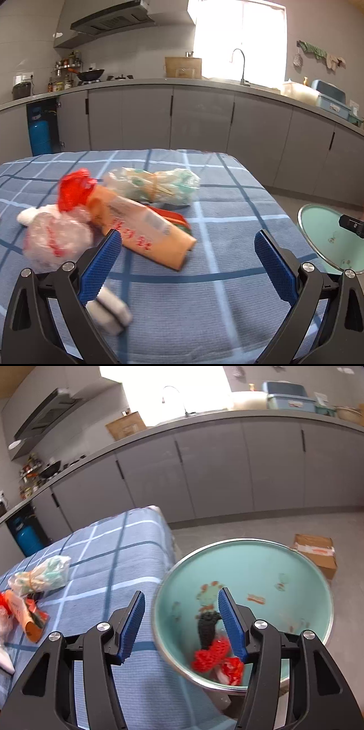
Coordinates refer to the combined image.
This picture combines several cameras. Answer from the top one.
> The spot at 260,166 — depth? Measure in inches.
It's about 47.2 inches away.
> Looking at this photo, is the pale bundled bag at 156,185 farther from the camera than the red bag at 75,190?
yes
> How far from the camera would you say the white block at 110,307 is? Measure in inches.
I'd say 3.8 inches.
